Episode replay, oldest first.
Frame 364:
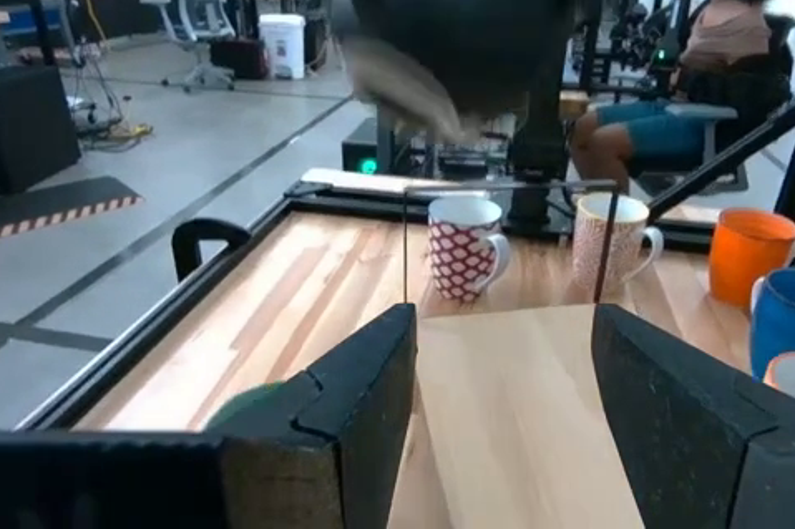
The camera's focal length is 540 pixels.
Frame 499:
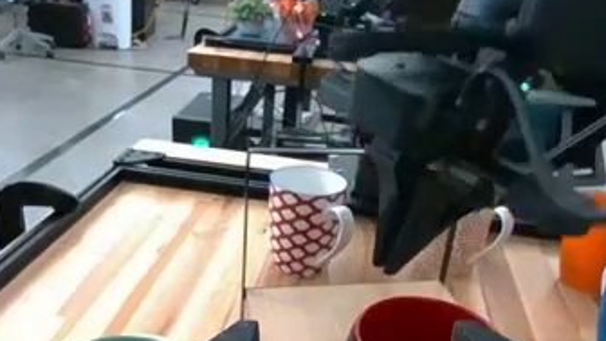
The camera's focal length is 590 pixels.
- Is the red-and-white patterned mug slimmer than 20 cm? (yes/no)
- Yes.
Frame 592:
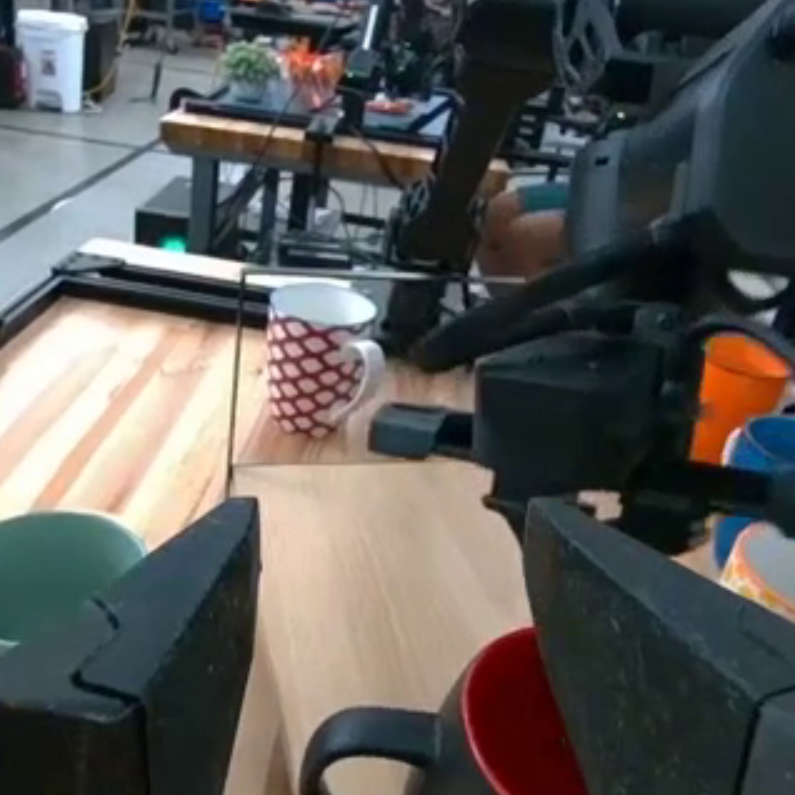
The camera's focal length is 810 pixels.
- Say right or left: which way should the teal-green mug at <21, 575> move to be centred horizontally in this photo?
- Right.
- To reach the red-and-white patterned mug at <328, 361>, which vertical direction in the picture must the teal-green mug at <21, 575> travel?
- Up.
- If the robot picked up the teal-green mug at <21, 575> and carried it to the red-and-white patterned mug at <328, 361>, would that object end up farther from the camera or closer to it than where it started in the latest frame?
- Farther.
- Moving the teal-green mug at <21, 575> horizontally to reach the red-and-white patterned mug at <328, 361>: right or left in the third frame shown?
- Right.
